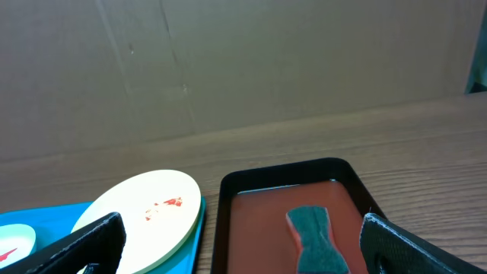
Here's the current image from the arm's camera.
1. If the gripper must move away from the sponge at (x=320, y=261), should it shift left or right in this view?
[1] right
[2] left
2
2. If only the sponge at (x=320, y=261) can be moved, which way, left or right, should it go in the camera image to line up with the gripper?
[1] right
[2] left
2
